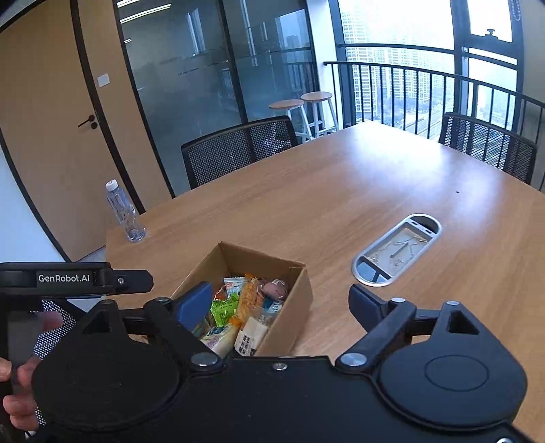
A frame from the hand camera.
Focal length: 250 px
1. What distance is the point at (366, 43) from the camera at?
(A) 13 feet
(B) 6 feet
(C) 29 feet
B
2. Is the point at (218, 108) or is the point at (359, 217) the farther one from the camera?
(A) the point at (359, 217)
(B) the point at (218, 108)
B
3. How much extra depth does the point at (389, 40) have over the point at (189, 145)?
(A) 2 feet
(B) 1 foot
A
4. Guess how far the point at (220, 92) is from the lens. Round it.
6 feet
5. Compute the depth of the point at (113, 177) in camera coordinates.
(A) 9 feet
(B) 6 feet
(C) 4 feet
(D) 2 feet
B
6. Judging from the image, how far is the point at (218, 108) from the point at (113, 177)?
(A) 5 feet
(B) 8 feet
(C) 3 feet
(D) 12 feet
C
